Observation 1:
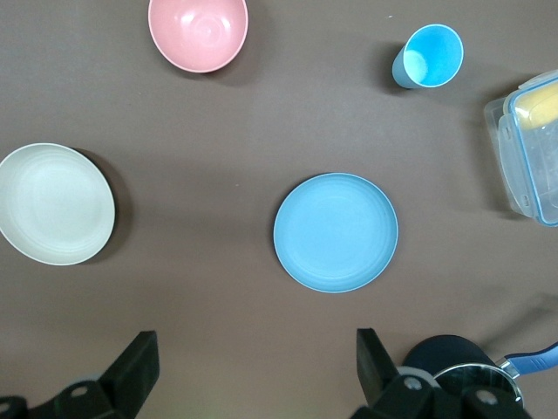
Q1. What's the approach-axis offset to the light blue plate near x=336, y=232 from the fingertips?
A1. Approximately 40.0 centimetres.

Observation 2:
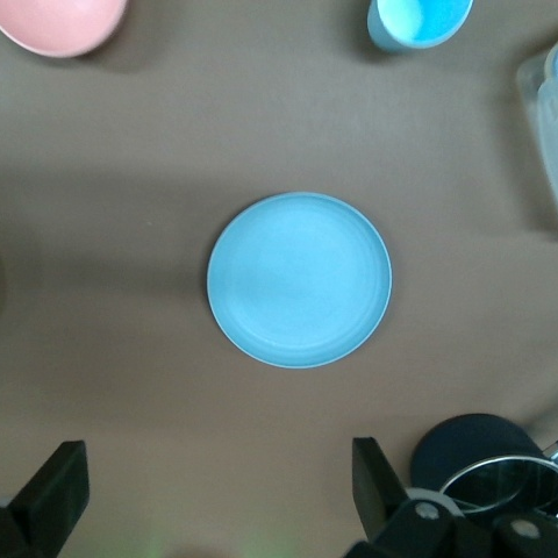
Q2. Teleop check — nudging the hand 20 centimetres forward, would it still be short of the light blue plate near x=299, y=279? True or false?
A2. True.

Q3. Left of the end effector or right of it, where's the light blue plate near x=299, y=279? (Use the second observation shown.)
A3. Right.

